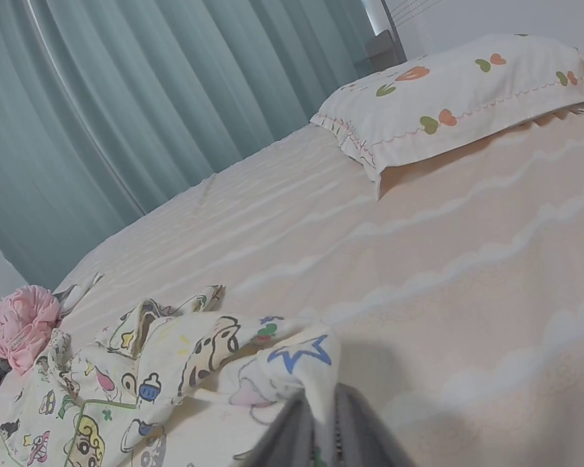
I need to know if the spot at pixel x=428, y=210 is closer than 0.15 metres to the camera.
=> No.
Which lies at a shorter distance from the camera: the spot at pixel x=287, y=93 or the spot at pixel x=464, y=215?
=> The spot at pixel x=464, y=215.
depth from camera for the spot at pixel x=439, y=183
(in meters)
=> 0.244 metres.
Work out how far the spot at pixel x=463, y=419 is from the camera's viewpoint. (in meters)
=> 0.083 metres.
Could you work out the distance between the spot at pixel x=464, y=215 and the spot at pixel x=463, y=419 in meters?
=> 0.156 metres.
How far apart, point to point, are the spot at pixel x=428, y=210 and the spot at pixel x=179, y=44 in meters?
=> 1.512 metres.
